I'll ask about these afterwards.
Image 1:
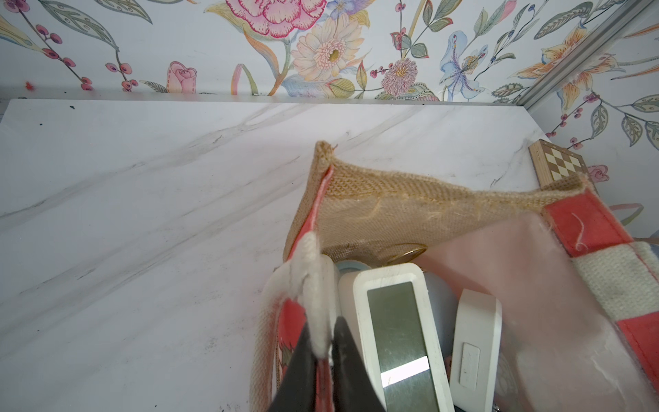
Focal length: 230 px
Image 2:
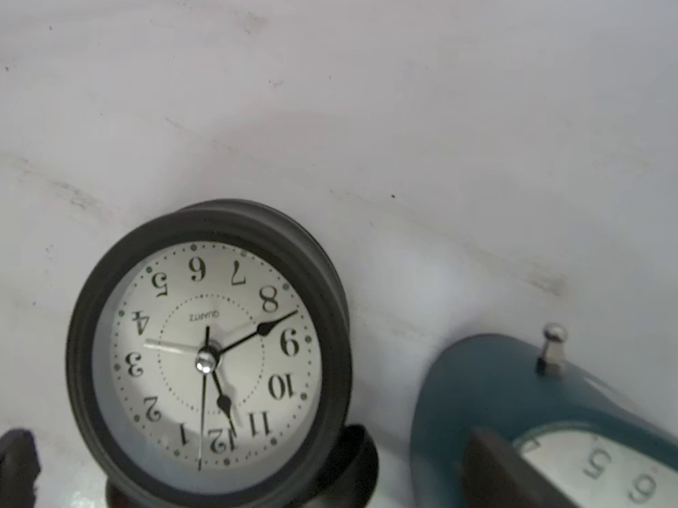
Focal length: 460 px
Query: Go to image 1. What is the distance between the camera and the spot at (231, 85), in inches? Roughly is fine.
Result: 17
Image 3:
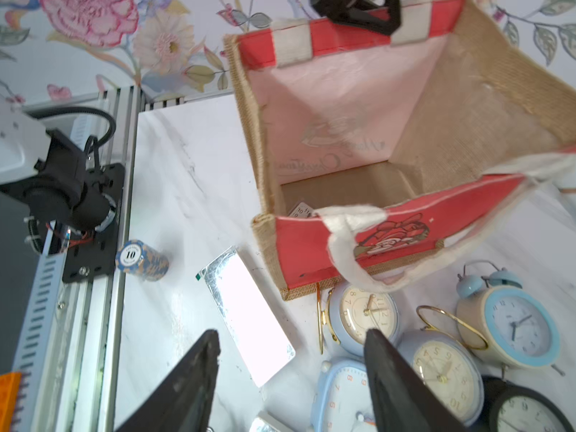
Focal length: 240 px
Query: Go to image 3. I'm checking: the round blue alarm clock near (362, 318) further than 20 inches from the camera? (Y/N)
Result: N.
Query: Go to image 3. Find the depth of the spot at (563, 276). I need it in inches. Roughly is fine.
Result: 13
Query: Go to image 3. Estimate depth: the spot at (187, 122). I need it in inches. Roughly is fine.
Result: 20
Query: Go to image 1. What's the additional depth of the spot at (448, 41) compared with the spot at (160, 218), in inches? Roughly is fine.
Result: 7
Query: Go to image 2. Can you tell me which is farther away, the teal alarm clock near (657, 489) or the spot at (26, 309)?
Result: spot at (26, 309)
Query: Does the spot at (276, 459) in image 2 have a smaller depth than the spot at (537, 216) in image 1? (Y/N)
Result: Y.
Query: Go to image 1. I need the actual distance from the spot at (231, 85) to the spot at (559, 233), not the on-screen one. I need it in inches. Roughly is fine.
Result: 19
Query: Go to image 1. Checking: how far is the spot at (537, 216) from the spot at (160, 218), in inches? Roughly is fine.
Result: 15
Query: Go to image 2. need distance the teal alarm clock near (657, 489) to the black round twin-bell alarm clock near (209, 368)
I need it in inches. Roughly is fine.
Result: 4
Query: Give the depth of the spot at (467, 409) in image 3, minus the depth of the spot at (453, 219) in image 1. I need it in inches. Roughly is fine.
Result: 3
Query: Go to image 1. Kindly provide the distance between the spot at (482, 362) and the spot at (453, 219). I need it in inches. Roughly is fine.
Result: 4
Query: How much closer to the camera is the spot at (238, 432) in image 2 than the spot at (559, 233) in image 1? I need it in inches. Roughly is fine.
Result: 1
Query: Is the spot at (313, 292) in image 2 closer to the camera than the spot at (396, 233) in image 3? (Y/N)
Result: Y.
